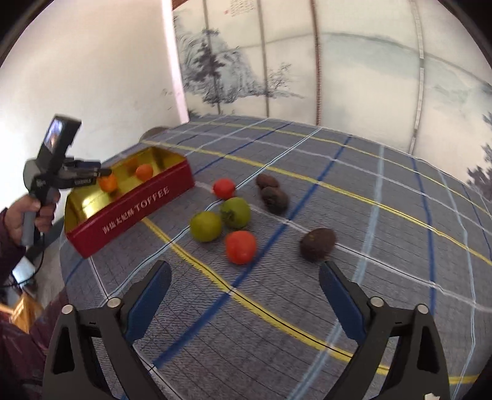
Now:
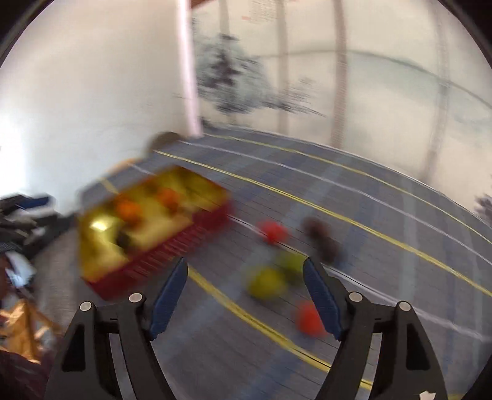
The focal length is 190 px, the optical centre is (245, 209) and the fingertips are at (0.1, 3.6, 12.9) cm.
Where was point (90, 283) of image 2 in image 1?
[69, 235]
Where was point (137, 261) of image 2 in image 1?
[106, 215]
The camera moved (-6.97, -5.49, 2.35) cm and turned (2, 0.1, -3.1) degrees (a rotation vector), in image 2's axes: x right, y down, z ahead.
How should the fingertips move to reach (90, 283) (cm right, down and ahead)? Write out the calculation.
In image 1: (69, 235)
Lens distortion: too large to triangulate
Depth by eye ≈ 14.9 cm
Right of the camera ≈ -17.6 cm
Down from the camera ≈ 8.5 cm
Offset = (right, down, depth) - fingertips = (-17.6, 8.5, 14.9) - (0.1, 3.6, 12.9) = (-17.7, 4.9, 2.0) cm
Would closing now pinch that exact spot? no
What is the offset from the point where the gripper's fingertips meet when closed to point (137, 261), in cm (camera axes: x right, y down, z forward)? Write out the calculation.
In image 1: (106, 215)
Lens distortion: too large to triangulate
Depth by eye ≈ 18.8 cm
Right of the camera ≈ -12.5 cm
Down from the camera ≈ 6.0 cm
Offset = (right, down, depth) - fingertips = (-12.5, 6.0, 18.8) - (0.1, 3.6, 12.9) = (-12.6, 2.4, 5.9) cm
Would closing now pinch that exact spot? no
